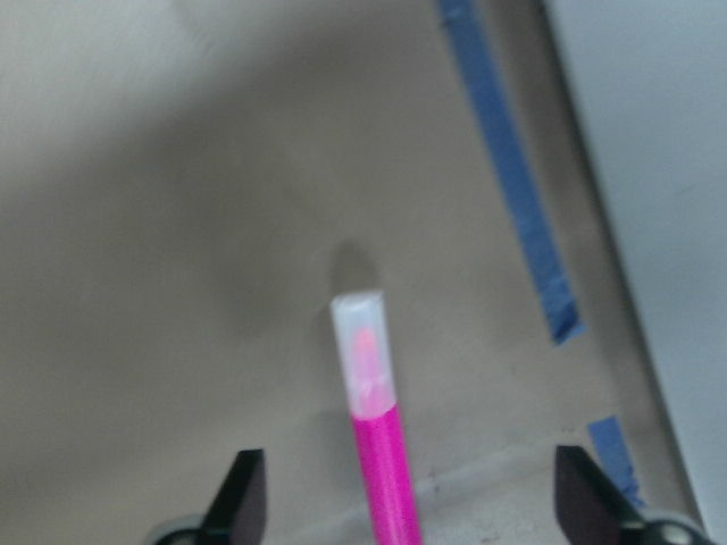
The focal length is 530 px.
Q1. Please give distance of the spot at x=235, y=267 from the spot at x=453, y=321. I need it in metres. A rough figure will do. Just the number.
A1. 0.07

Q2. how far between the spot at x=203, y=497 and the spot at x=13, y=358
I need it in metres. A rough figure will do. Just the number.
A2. 0.08

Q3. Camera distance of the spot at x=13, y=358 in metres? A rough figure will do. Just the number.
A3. 0.17

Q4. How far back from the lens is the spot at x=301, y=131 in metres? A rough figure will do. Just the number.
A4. 0.16

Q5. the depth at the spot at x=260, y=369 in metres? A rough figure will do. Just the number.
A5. 0.17

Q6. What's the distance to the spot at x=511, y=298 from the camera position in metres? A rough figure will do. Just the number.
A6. 0.17

